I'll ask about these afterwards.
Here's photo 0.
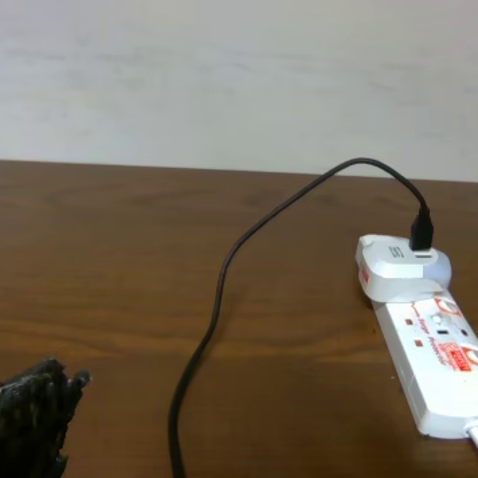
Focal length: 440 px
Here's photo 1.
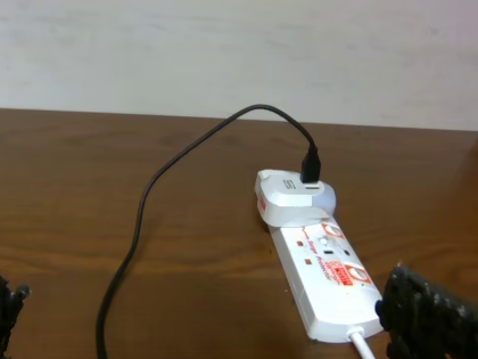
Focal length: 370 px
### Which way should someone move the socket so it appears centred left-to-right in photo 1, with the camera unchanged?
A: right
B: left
B

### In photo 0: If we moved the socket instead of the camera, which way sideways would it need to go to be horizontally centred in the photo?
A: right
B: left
B

